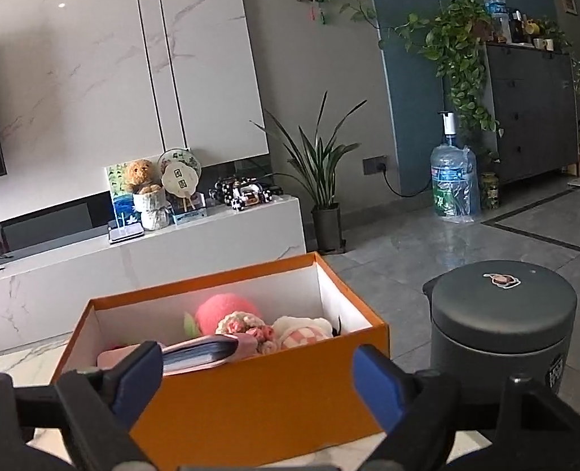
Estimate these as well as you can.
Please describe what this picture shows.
The picture shows an indoor room viewed past dark gripper fingers, with an open container of soft items in the foreground and a lidded bin, a low white cabinet, potted greenery and a large water bottle around it.

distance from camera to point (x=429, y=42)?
It's 2.08 metres away.

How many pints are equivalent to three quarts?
Six pints

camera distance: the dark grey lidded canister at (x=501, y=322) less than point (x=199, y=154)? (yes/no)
yes

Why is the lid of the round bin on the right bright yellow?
The lid of the round bin is not bright yellow; it is dark grey.

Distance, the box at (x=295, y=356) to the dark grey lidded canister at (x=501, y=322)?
Approximately 0.35 metres.

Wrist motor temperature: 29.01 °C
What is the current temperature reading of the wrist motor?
The wrist motor temperature is 29.01 °C.

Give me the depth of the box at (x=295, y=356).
It's roughly 0.31 metres from the lens.

